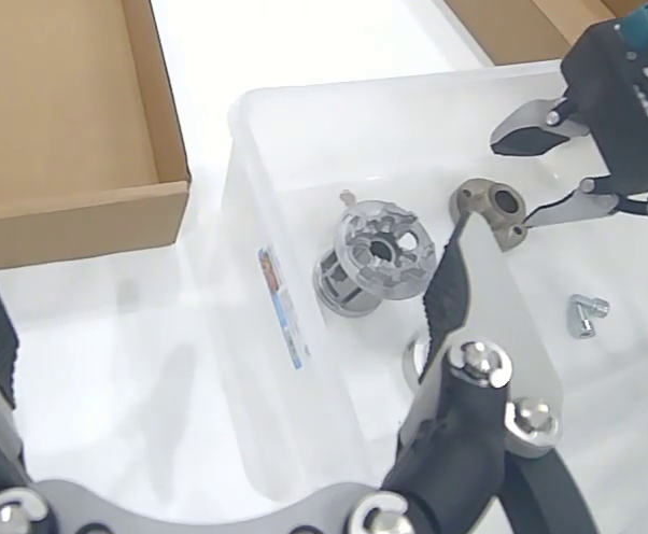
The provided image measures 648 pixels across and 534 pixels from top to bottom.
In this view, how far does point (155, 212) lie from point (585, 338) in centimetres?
29.8

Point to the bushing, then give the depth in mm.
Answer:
[494, 201], 391 mm

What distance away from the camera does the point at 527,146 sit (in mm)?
373

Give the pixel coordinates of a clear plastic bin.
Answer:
(358, 90)

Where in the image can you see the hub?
(374,262)

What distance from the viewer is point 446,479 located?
0.264 feet

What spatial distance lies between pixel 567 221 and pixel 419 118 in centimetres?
10.8

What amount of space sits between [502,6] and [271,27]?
188 millimetres

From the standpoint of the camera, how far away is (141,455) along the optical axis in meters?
0.265

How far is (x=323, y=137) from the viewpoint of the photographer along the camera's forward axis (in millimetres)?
313

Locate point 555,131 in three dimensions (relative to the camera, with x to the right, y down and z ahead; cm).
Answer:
(13.8, -8.3, 35.1)

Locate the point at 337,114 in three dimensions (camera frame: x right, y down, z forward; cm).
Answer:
(0.9, -8.4, 29.4)

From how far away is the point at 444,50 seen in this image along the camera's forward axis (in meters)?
0.464

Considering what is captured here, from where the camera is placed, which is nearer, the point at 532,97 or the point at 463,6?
the point at 532,97

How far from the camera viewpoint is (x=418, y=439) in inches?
3.52

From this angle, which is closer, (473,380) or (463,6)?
(473,380)

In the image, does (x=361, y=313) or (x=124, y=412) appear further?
(x=361, y=313)

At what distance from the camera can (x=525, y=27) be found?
17.29 inches

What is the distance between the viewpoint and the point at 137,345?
0.281 meters

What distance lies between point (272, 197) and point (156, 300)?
104 millimetres
